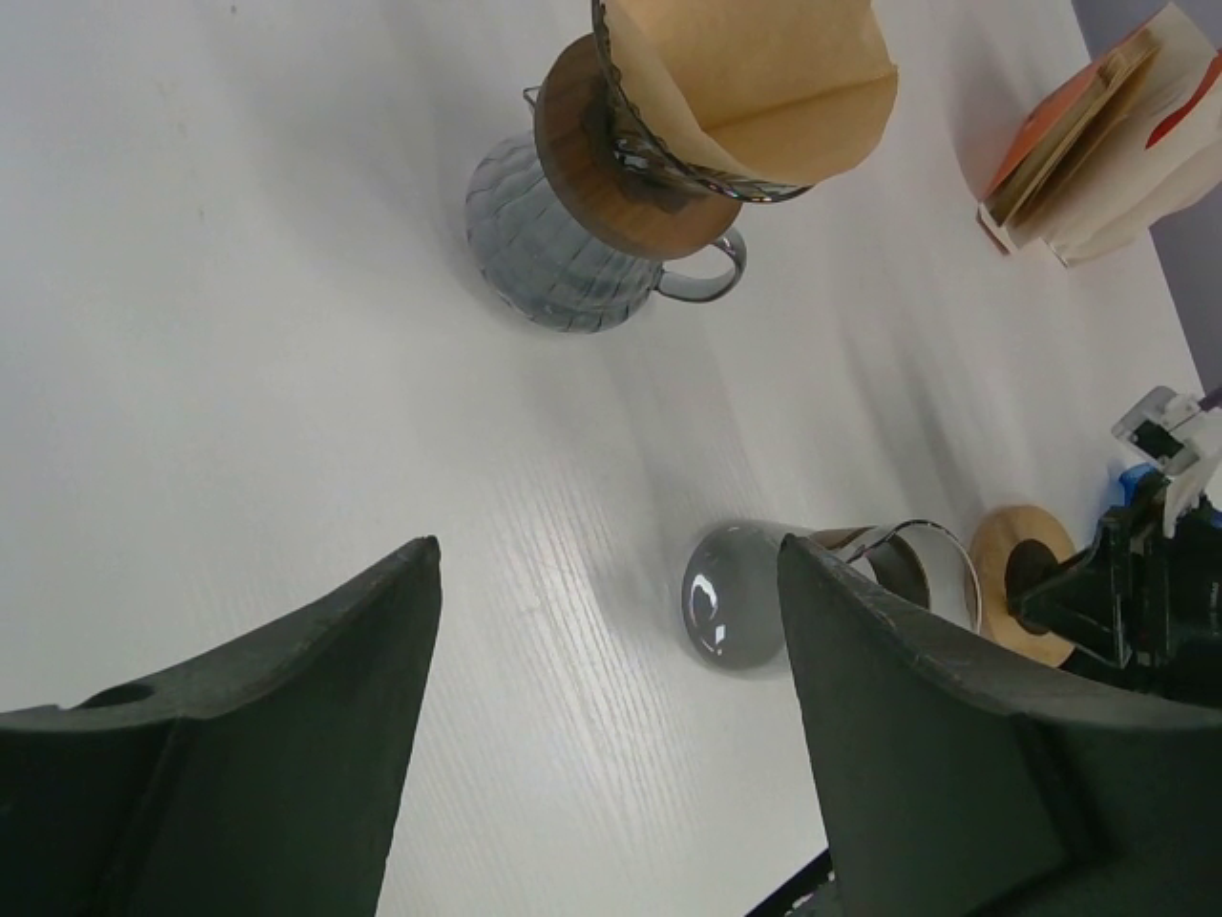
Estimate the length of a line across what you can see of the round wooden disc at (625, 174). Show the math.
True span: about 9.1 cm
Endpoints: (545, 83), (694, 252)
Apparent span = sqrt((694 - 545)^2 + (252 - 83)^2) = 225 px
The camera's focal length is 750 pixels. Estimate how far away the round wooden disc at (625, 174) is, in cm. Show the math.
Depth = focal length * true span / apparent span = 750 * 9.1 / 225 = 30.3 cm
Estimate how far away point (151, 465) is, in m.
0.304
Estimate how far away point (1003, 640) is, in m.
0.523
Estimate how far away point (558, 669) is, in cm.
37.4
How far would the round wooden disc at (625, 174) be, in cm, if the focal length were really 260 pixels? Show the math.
Depth = focal length * true span / apparent span = 260 * 9.1 / 225 = 10.5 cm
